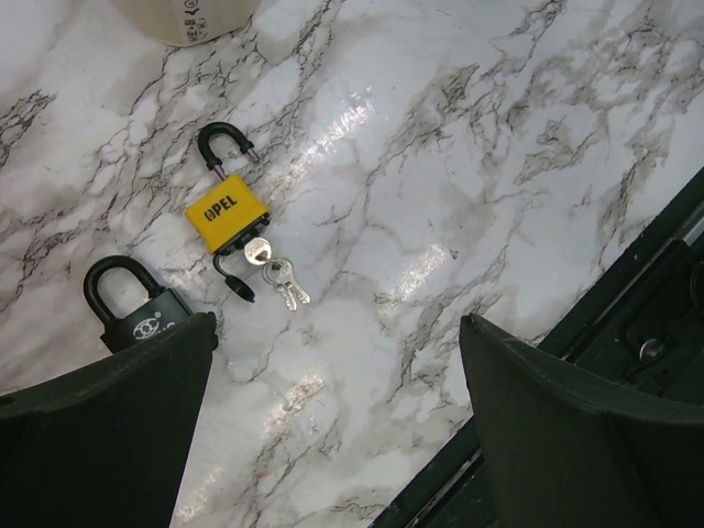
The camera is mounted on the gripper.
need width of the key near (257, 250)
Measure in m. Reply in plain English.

I'd put it at 0.018 m.

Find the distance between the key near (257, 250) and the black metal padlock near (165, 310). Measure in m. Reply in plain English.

I'd say 0.071 m.

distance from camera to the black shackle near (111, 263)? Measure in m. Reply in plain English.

That's 0.280 m.

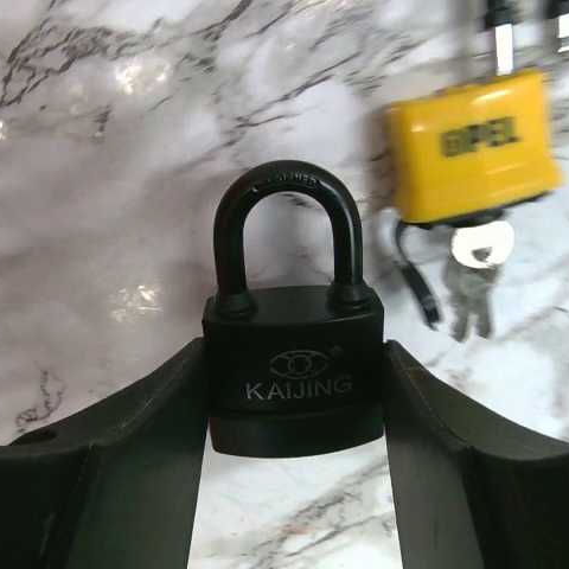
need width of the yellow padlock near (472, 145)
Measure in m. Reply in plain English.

I'd put it at 0.045 m.

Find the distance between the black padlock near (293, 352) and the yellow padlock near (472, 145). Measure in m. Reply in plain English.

I'd say 0.078 m.

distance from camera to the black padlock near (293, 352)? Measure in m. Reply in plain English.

That's 0.129 m.

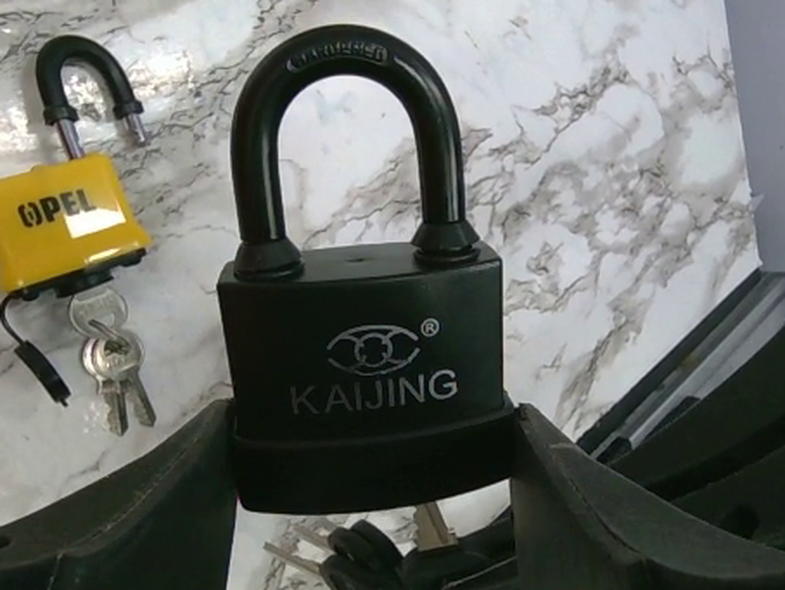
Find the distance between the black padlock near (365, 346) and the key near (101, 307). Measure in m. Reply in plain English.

I'd say 0.150 m.

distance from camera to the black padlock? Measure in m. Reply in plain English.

That's 0.121 m.

